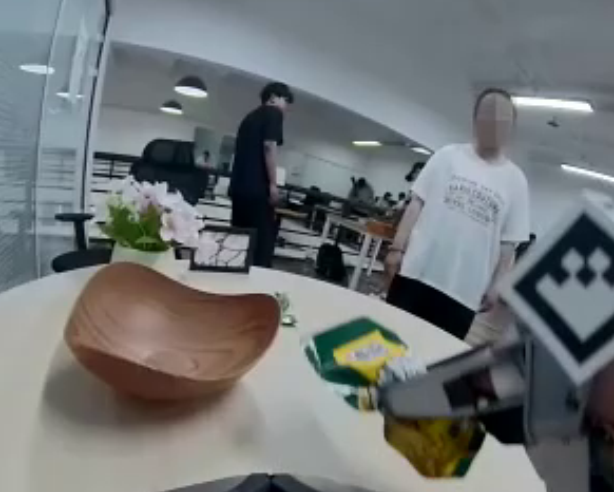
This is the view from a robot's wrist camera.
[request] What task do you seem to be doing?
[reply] You seem to be handling a green and yellow packet with the gripper, perhaps to move it to the bowl.
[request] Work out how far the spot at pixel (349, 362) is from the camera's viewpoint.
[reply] approximately 24 centimetres
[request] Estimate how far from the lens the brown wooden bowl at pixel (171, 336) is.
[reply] approximately 37 centimetres
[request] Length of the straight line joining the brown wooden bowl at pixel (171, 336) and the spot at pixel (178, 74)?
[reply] approximately 415 centimetres
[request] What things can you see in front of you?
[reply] I can see a wooden bowl, a green and yellow packet, pink and white flowers, a picture frame, a round table, an office chair and two people standing nearby.
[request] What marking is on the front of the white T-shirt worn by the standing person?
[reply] Dark printed lettering
